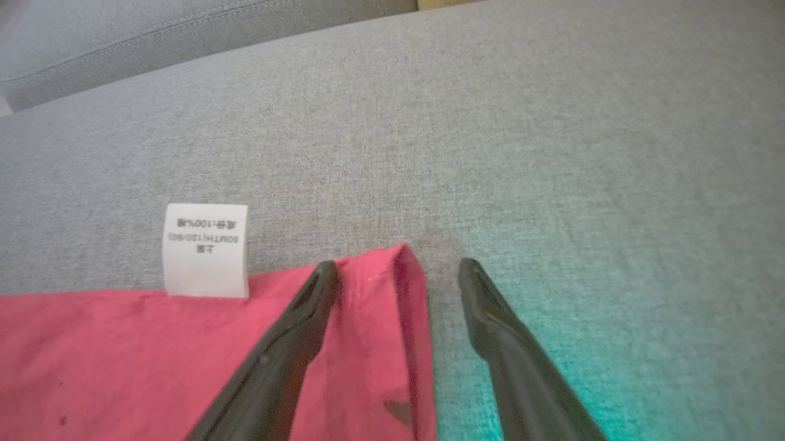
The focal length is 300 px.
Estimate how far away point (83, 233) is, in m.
0.13
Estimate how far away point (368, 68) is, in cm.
16.3
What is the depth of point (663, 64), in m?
0.14
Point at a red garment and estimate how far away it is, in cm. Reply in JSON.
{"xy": [121, 359], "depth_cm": 9.4}
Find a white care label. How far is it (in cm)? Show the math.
Position in the image: (203, 225)
Edge pixels: (204, 296), (207, 204)
Apparent size = sqrt((207 - 204)^2 + (296 - 204)^2) = 92 px
Actual size ≈ 3.1 cm
Depth = focal length * actual size / apparent size = 300 * 3.1 / 92 = 10.1 cm
